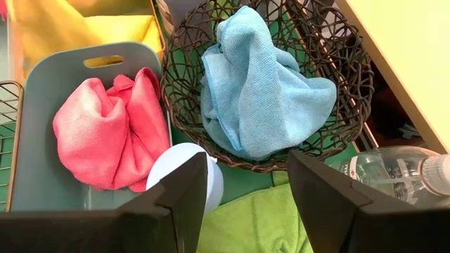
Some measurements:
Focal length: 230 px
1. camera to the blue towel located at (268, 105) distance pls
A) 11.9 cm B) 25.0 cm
B) 25.0 cm
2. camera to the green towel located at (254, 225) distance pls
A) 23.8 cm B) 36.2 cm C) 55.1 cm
B) 36.2 cm
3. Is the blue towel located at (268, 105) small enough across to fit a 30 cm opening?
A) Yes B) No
A) Yes
